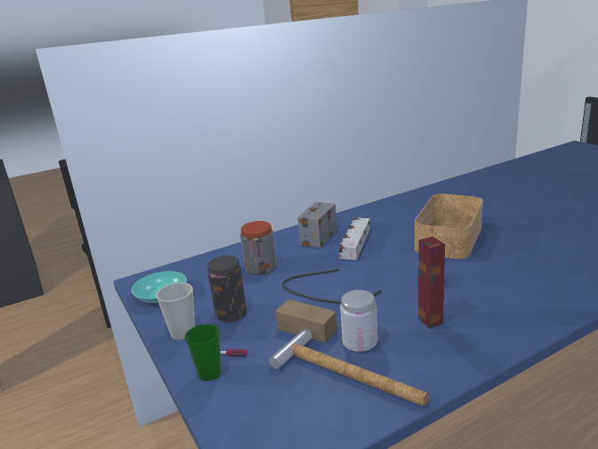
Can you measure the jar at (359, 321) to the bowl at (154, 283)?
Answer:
About 0.6 m.
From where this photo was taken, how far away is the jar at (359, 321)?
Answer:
About 1.1 m.
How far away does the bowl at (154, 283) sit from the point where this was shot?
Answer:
About 1.4 m.
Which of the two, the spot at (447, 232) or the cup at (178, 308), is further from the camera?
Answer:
The spot at (447, 232).
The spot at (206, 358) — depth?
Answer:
About 1.0 m.
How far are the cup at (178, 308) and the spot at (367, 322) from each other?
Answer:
About 0.4 m.
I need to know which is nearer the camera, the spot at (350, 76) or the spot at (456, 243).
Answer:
The spot at (456, 243).
